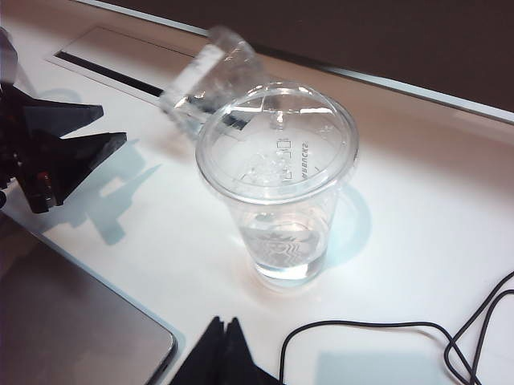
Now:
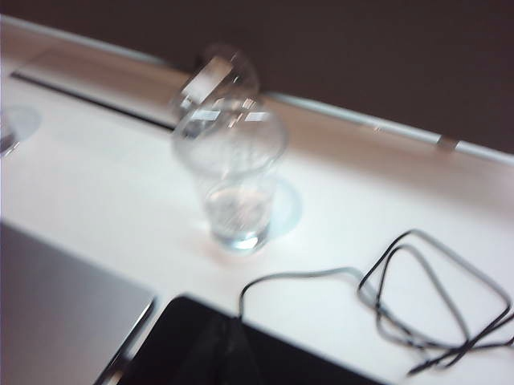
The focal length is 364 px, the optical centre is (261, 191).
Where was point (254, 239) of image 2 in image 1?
[305, 268]
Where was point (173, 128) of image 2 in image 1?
hidden
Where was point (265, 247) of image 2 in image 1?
[319, 279]
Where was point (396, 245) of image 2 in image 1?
[502, 289]
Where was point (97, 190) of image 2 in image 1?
[127, 189]
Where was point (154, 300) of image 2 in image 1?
[176, 343]
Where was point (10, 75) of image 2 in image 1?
[54, 54]
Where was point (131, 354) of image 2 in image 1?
out of view
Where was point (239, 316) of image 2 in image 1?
[281, 374]
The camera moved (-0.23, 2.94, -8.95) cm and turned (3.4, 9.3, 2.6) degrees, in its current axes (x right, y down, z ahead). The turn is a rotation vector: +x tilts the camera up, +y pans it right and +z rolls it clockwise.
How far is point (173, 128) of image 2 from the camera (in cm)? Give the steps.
Same point in image 1: hidden, so can't triangulate
Depth ≈ 53.3 cm
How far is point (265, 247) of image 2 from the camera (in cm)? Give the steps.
Same point in image 1: (319, 279)
Lens distortion: small
Corrected for the turn = (319, 279) rotated by (-3.4, -9.3, -2.6) degrees = (264, 299)
Shift in y = 299 − 247 = 52 px
Pixels from centre = 299 − 191 = 108 px
Depth = (focal length × move down − pixels from centre × move ahead) / shift = (364 × 2.94 − 108 × (-8.95)) / 52 = (1070.16 − (-966.6)) / 52 = 2036.76 / 52 = 39.2 cm
